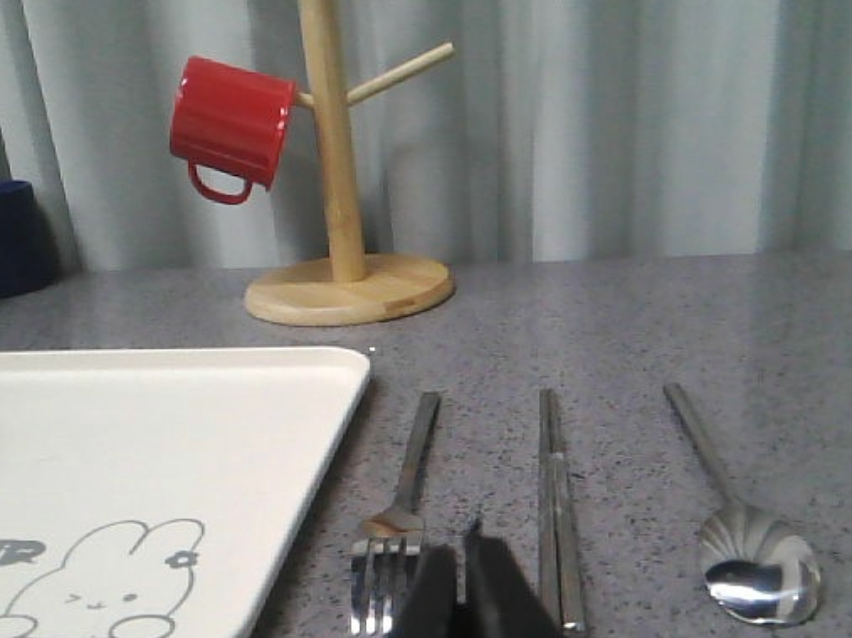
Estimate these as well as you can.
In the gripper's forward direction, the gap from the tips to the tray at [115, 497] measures 8.1 inches.
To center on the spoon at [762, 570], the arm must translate right.
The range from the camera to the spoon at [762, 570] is 10.4 inches.
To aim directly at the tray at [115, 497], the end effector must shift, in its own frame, down.
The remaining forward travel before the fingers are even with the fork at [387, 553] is 5.3 inches.
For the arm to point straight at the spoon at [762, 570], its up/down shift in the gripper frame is 3.1 inches down.
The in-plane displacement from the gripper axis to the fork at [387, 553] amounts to 1.0 inches to the left and 3.0 inches down.
